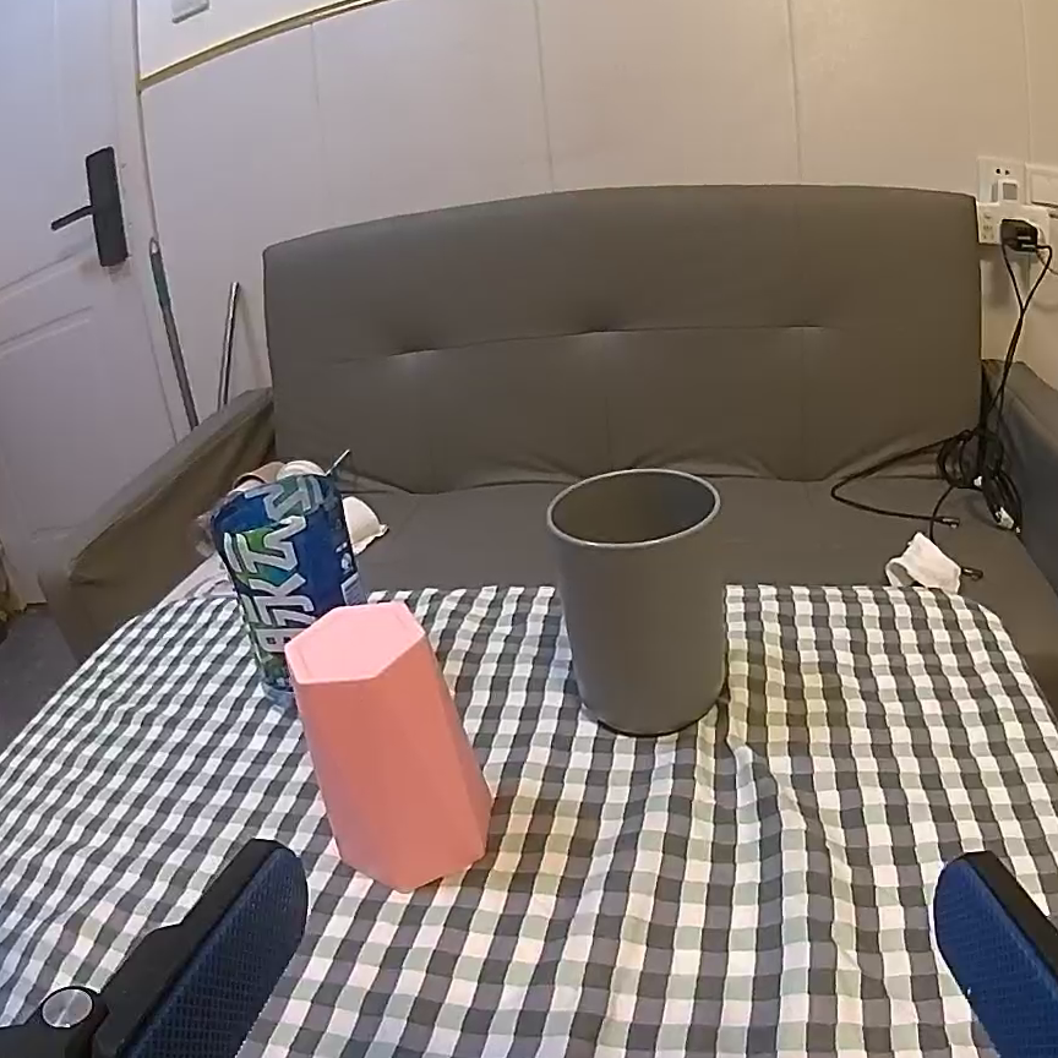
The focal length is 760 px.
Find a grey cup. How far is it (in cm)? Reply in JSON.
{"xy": [641, 579], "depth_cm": 28.6}
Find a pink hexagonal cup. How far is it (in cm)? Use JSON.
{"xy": [396, 768], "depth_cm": 24.6}
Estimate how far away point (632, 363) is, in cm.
106.7
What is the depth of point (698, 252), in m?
0.993
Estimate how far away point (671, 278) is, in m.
1.013
